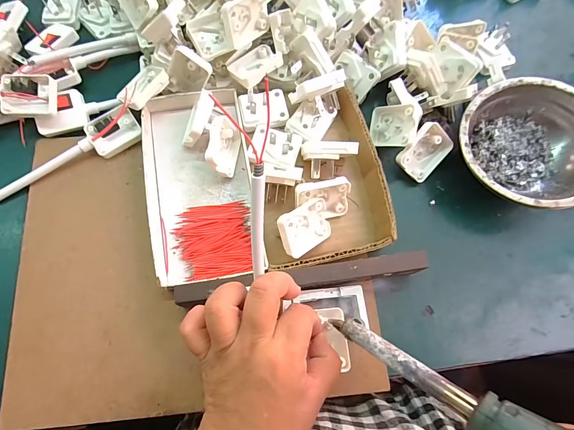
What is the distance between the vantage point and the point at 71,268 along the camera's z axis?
0.928 ft

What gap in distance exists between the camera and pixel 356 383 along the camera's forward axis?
0.897ft

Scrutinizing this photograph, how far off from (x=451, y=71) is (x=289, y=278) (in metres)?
0.267

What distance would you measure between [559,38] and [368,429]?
0.479m

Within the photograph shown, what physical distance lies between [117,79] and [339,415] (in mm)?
402

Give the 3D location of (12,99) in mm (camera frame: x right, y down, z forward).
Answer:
(-260, -110, 298)

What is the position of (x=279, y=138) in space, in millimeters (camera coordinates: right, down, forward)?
(-8, -72, 317)

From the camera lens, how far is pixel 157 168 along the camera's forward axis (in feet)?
1.019

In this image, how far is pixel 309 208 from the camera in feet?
0.956

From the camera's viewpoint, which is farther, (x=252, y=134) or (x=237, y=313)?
(x=252, y=134)

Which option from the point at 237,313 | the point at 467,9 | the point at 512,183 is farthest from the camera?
the point at 467,9

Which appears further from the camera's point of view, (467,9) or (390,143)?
(467,9)

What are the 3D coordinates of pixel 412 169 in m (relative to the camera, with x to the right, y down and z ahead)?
(0.124, -0.044, 0.340)

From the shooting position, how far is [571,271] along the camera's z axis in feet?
1.081

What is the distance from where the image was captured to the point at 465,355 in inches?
11.70

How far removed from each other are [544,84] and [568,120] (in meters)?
0.041

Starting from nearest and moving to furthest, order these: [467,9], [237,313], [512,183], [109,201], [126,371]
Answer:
[237,313] → [126,371] → [109,201] → [512,183] → [467,9]

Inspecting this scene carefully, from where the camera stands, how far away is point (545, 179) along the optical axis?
1.122ft

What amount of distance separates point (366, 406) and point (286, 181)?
209 mm

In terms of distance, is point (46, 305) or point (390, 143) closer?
point (46, 305)

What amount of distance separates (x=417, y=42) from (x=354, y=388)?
13.72 inches

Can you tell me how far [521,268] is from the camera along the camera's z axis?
1.069ft

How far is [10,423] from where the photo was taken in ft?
0.776
